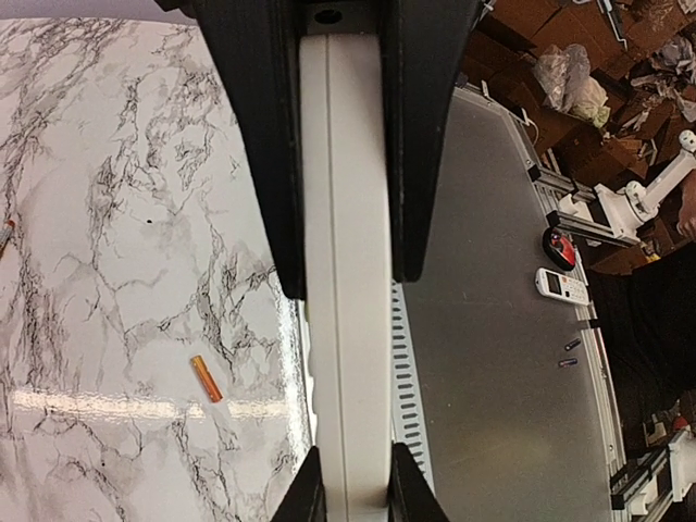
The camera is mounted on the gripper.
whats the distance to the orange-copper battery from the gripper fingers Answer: 23.9 centimetres
